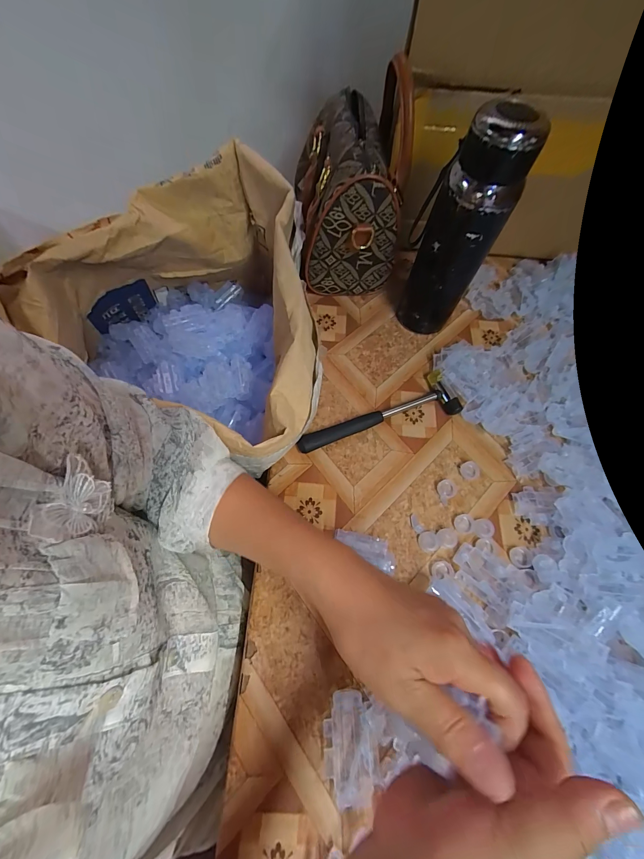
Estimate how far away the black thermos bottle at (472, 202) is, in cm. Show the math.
Edges: (528, 103), (401, 325)
True size across the view ≈ 29.4 cm
Size in pixels = √((528 - 401)² + (325 - 103)²) = 256 px
Focal length ≈ 320 px
Depth = focal length · true size / size in pixels = 320 · 29.4 / 256 = 36.8 cm
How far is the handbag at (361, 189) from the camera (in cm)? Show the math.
Edges: (396, 55), (355, 296)
True size across the view ≈ 34.3 cm
Size in pixels = √((396 - 355)² + (296 - 55)²) = 244 px
Depth = focal length · true size / size in pixels = 320 · 34.3 / 244 = 45.0 cm
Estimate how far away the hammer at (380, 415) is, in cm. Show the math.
Edges: (296, 444), (461, 401)
True size across the view ≈ 21.0 cm
Size in pixels = √((461 - 296)² + (444 - 401)²) = 171 px
Depth = focal length · true size / size in pixels = 320 · 21.0 / 171 = 39.3 cm
